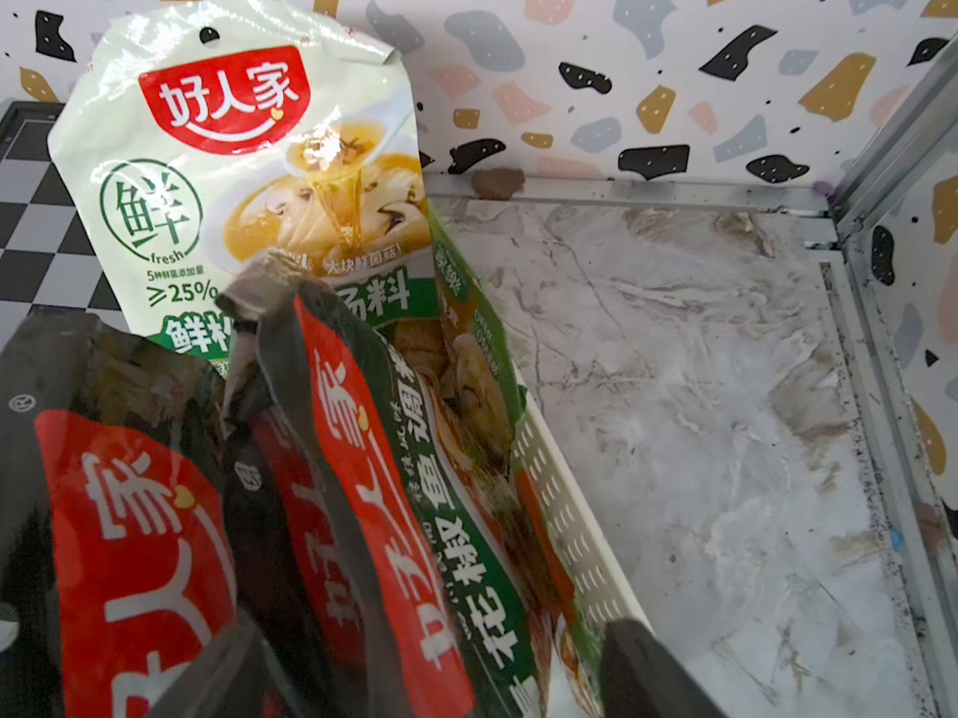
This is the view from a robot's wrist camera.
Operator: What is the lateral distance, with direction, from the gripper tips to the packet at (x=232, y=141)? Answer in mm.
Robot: That's 104 millimetres to the left.
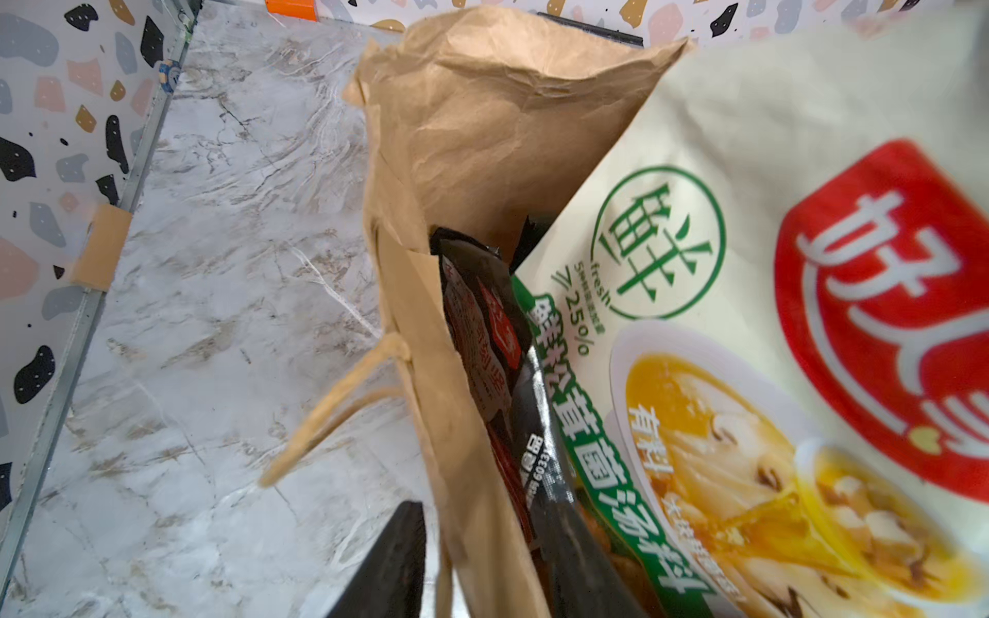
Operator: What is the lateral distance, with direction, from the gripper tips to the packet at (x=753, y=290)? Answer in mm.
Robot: That's 63 millimetres to the right.
